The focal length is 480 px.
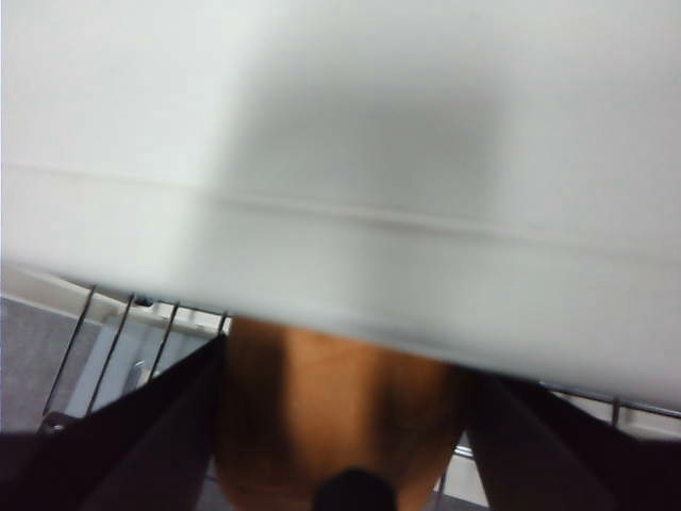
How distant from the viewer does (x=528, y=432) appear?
92mm

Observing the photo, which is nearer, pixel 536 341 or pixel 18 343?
pixel 536 341

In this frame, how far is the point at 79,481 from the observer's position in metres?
0.07

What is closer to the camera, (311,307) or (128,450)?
(311,307)

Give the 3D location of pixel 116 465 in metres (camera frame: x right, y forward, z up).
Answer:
(-0.035, 0.074, -0.032)

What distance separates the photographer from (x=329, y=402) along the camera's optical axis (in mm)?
84

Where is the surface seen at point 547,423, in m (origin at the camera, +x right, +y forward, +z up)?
(0.036, 0.088, -0.031)

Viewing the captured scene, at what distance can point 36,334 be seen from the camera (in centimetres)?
31.0

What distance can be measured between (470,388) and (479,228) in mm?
68

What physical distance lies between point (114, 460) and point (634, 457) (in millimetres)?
75

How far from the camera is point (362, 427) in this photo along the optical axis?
0.273ft

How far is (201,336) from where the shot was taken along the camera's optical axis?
244 millimetres

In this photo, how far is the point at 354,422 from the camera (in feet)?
0.27

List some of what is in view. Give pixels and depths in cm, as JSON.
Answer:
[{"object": "potato", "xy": [331, 409], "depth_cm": 8.4}]

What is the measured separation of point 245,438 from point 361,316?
0.06 metres

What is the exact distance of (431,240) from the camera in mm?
44

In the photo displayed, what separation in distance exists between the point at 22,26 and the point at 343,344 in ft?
0.23

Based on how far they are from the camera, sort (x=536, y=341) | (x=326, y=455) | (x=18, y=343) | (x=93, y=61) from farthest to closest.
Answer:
(x=18, y=343), (x=326, y=455), (x=93, y=61), (x=536, y=341)
